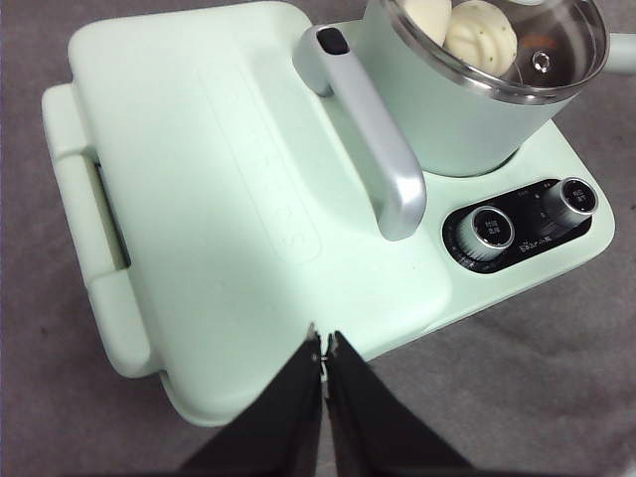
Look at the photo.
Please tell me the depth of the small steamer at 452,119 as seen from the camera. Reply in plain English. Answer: The camera sees the small steamer at 452,119 at a depth of 29 cm.
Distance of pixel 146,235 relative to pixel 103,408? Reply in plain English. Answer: The actual distance between pixel 103,408 and pixel 146,235 is close to 12 cm.
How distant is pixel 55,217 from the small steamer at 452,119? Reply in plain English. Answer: From the small steamer at 452,119 to pixel 55,217 it is 28 cm.
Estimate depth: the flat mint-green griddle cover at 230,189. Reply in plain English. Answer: From the viewpoint of this photo, the flat mint-green griddle cover at 230,189 is 26 cm away.
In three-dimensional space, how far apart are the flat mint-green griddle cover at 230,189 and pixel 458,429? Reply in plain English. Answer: From the flat mint-green griddle cover at 230,189 to pixel 458,429 it is 23 cm.
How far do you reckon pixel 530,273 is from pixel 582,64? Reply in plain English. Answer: Measured in 3D, the distance from pixel 530,273 to pixel 582,64 is 15 cm.
